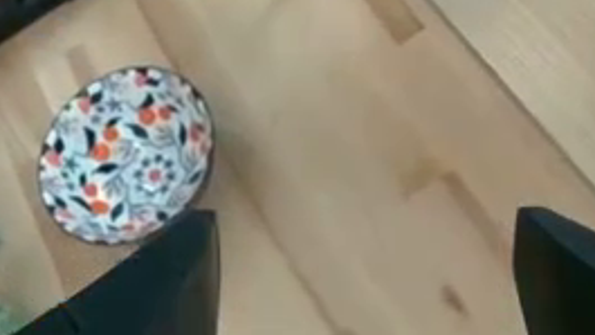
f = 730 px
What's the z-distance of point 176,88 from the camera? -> 0.484 metres
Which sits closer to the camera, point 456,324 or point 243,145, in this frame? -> point 456,324
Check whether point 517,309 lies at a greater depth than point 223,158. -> no
